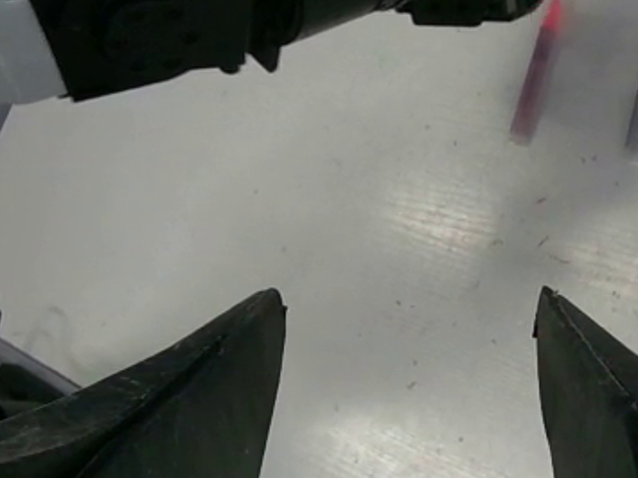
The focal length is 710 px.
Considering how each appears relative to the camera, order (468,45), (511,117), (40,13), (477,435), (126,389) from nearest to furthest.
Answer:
(126,389) → (40,13) → (477,435) → (511,117) → (468,45)

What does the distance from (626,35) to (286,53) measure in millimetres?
280

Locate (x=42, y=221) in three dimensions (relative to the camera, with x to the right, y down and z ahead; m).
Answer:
(-0.260, -0.017, 0.719)

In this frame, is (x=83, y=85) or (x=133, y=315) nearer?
(x=83, y=85)

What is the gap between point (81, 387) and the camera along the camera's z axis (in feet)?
2.071

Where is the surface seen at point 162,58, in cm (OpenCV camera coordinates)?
(-6.0, -7.0, 28.4)

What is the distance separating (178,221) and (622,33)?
381 millimetres

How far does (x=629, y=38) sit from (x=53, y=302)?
537 mm

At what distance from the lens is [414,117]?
50.8cm

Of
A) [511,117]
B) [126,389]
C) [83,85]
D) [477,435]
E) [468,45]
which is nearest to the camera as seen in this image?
[126,389]

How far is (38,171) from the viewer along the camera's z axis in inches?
29.29

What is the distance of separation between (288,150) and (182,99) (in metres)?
0.140

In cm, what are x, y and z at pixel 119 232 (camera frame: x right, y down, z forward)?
(-17.2, -0.6, 65.4)

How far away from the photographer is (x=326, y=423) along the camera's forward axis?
488 millimetres

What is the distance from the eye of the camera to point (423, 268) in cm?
47.4

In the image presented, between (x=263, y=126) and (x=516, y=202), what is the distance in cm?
23.4

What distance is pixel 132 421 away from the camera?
87 mm

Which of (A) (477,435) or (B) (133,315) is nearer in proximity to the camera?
(A) (477,435)

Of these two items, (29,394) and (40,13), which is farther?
(29,394)

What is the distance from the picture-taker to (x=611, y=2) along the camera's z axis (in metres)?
0.441

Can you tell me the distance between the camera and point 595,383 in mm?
91

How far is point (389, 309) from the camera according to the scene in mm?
481

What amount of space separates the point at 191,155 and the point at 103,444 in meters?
0.564
